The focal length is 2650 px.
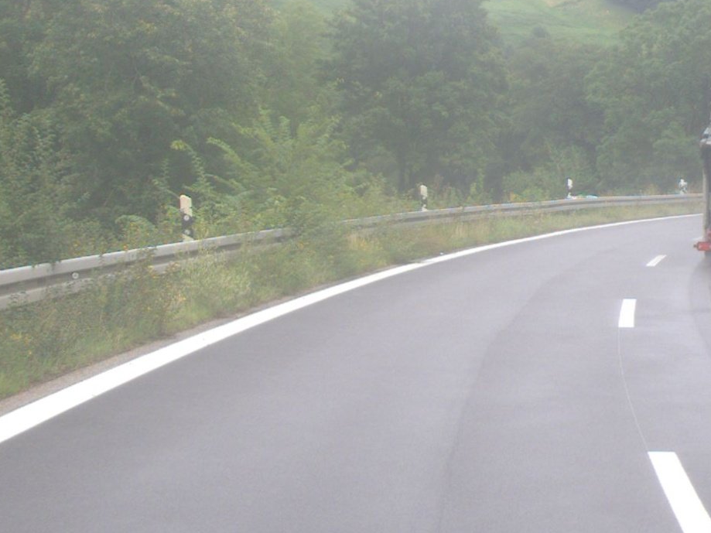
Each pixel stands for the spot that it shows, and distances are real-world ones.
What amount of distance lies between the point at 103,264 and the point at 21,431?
855 centimetres

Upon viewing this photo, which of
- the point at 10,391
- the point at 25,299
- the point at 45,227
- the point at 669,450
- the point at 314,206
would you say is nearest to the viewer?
the point at 669,450

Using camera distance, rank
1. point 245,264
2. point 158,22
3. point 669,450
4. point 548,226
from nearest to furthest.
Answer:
1. point 669,450
2. point 245,264
3. point 158,22
4. point 548,226

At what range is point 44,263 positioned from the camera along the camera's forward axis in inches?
825

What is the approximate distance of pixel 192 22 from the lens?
55375 millimetres

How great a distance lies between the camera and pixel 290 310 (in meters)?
27.0

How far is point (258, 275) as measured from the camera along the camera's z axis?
28.4 metres

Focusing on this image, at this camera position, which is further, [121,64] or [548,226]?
[548,226]

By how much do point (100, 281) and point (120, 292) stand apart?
0.69m

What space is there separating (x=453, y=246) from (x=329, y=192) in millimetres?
9435

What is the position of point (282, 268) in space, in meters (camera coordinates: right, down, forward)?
(-0.82, 0.02, 29.58)

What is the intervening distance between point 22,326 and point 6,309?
716 mm

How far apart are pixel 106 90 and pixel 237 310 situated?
30.3 m

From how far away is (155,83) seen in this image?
5506 cm

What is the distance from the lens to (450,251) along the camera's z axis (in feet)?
146

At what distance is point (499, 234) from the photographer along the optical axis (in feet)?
174

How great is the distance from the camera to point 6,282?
763 inches

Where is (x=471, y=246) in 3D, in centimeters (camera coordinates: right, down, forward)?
(208, -35, 4765)

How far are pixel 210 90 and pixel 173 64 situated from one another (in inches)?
43.3

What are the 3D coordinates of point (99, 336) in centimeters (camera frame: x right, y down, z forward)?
(-199, 54, 2080)

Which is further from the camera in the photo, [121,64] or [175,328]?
[121,64]

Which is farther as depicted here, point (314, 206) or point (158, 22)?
point (158, 22)

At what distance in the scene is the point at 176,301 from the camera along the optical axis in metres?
23.9
